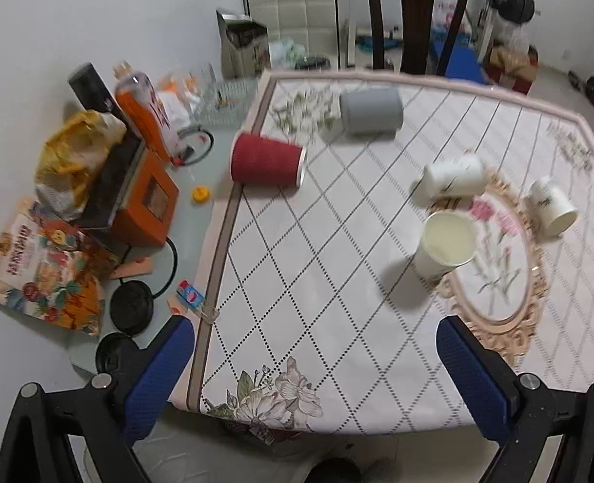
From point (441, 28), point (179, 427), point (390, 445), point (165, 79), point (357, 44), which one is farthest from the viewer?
point (357, 44)

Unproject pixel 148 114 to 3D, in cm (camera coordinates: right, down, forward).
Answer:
(-26.8, -22.2, 45.1)

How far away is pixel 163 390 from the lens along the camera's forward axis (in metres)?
0.09

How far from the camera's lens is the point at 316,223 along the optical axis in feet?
1.51

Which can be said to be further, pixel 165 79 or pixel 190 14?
pixel 190 14

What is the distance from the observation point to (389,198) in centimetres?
46.4

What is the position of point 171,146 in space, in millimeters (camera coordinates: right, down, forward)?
(-251, -185, 536)

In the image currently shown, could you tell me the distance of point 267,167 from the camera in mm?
444

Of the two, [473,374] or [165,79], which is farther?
[165,79]

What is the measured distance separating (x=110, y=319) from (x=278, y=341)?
0.957ft

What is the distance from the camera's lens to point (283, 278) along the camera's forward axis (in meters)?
0.43

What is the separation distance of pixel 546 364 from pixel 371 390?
0.932ft

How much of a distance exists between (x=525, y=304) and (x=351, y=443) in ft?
2.53

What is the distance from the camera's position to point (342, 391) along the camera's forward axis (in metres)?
0.35

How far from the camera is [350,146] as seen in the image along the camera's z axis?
1.708 feet

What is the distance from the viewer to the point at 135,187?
15.39 inches

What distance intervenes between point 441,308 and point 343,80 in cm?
53.2

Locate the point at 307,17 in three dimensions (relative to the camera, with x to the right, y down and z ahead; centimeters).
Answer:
(3.5, -100.6, 107.2)

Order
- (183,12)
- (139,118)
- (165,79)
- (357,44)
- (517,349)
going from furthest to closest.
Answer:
(357,44) > (183,12) > (165,79) > (139,118) > (517,349)

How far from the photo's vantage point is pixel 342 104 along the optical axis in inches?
18.87

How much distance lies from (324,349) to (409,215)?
0.24m

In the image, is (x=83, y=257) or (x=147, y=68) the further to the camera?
(x=147, y=68)

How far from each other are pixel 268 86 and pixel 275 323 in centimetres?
52.7
